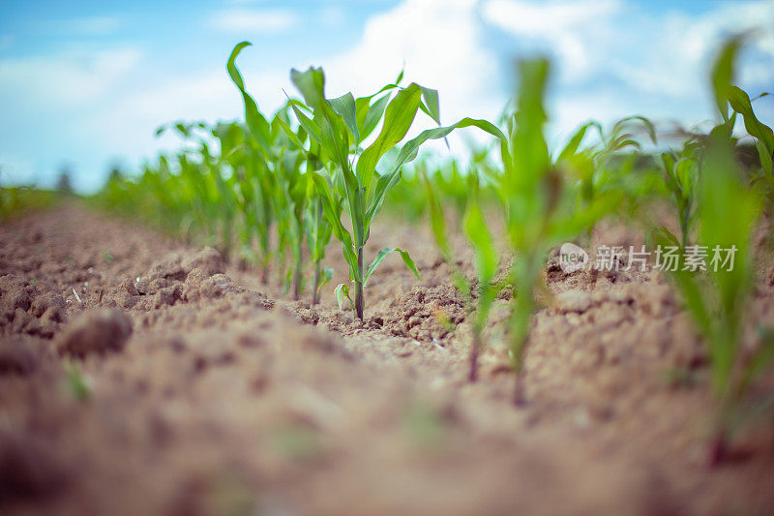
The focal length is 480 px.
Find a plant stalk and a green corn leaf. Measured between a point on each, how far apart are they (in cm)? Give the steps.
Plant stalk: at (359, 286), depth ≈ 54.9 cm
Green corn leaf: at (412, 154), depth ≈ 50.0 cm
Difference across the image ≈ 15.1 cm
Depth difference = 54.9 - 50.0 = 4.9 cm
Total distance = √(difference across the image² + depth difference²) = √(15.1² + 4.9²) = 15.9 cm
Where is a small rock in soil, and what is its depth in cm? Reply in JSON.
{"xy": [96, 333], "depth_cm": 35.1}
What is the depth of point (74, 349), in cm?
35.3
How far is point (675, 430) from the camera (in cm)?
29.0
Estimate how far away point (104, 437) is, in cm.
24.7
